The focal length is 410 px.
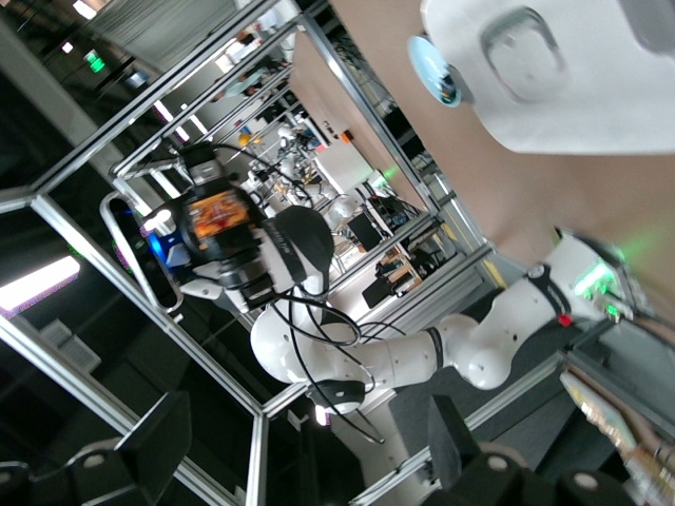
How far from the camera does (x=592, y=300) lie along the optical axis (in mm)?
878

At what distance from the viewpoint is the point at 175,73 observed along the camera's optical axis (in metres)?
1.331

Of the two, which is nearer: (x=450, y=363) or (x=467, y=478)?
(x=467, y=478)

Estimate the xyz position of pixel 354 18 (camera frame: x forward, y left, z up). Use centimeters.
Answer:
(124.3, -4.5, 72.5)

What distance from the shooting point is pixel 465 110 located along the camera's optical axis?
996 millimetres

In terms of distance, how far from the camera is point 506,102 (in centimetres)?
49.3

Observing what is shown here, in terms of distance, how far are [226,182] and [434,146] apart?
3.824ft

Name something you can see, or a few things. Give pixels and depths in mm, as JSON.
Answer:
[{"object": "switch", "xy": [219, 215], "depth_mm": 364}]

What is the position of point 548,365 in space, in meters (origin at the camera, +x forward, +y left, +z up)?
(1.792, -0.923, -0.489)

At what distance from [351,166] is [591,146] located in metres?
2.579

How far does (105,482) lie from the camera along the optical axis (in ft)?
0.321

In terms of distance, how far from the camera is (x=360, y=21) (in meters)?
1.227

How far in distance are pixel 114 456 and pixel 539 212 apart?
42.10 inches

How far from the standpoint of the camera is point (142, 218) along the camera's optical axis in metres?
0.392

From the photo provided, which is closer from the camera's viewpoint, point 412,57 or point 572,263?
point 572,263

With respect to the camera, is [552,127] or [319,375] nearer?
[552,127]

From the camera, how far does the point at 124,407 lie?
1038mm

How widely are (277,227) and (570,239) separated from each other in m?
0.756
